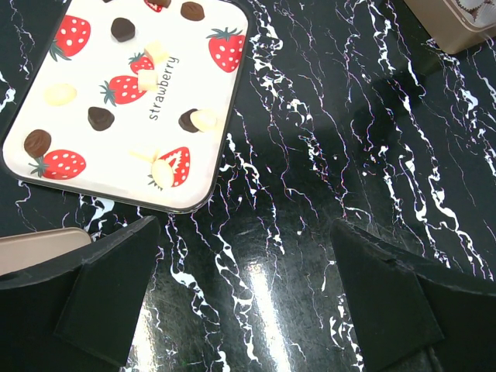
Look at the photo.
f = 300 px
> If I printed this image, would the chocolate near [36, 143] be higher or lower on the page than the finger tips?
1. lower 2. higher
2
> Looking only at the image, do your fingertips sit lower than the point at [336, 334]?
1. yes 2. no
2
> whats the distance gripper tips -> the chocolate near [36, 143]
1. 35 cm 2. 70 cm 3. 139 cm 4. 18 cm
1
